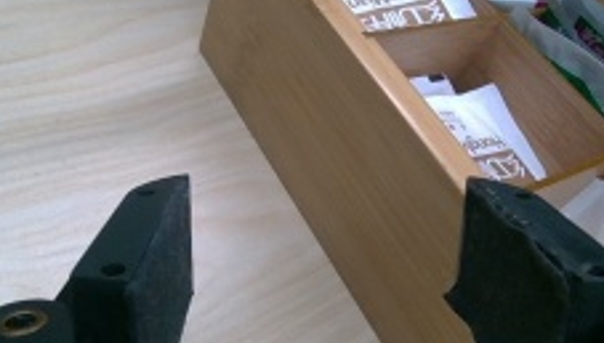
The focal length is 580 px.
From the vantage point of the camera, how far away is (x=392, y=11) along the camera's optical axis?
0.226 meters

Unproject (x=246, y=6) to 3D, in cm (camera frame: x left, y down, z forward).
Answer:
(2.3, -6.6, 23.3)

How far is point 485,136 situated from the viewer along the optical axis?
22.1 cm

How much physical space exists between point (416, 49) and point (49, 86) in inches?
5.78

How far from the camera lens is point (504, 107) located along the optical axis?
235mm

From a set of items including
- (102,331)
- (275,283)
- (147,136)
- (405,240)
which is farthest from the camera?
(147,136)

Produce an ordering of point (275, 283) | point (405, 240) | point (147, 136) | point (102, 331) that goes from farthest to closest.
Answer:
point (147, 136) → point (275, 283) → point (405, 240) → point (102, 331)

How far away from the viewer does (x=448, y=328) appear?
17.8 centimetres

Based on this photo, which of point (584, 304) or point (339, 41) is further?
point (339, 41)

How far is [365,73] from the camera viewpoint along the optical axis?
184 millimetres

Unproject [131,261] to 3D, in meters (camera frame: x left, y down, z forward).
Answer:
(0.022, 0.012, 0.075)

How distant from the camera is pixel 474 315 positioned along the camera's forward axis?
9.9 centimetres

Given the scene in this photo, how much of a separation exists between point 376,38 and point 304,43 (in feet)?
0.082

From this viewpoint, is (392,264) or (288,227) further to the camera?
(288,227)

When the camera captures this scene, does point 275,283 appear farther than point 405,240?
Yes

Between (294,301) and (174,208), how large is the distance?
0.121m

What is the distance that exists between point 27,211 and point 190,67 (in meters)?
0.103

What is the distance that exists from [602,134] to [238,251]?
0.446 ft

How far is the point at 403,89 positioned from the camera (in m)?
0.180

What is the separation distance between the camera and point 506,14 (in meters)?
0.233

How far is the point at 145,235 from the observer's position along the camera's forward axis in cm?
8.2

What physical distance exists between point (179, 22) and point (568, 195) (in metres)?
0.190

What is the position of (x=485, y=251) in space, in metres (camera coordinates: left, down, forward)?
(-0.030, 0.013, 0.096)
